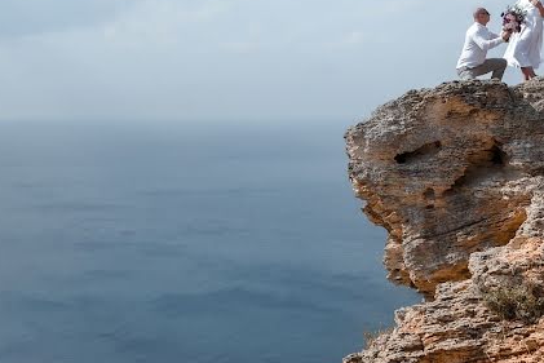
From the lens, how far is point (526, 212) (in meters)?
13.3

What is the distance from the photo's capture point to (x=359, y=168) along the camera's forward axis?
14.9m

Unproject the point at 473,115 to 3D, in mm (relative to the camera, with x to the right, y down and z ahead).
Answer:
(4087, -1318, 14260)

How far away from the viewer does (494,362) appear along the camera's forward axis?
999cm

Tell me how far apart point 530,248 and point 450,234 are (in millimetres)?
3049

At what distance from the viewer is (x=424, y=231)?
48.0 ft

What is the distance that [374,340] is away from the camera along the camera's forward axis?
13007 millimetres

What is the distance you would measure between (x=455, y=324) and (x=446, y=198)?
14.7 ft

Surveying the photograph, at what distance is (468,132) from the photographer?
1426 cm

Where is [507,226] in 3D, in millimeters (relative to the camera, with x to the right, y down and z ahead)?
(4720, 929, 13991)

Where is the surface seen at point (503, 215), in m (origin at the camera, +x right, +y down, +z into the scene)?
(4.66, 0.70, 14.06)

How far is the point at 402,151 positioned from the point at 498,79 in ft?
8.02

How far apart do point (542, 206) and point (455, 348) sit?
3.66 metres

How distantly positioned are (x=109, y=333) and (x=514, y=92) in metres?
53.0

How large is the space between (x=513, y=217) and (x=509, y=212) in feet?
0.44

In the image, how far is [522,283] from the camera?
35.1 ft

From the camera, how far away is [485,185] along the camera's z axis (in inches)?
563

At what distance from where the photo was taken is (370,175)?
14.7m
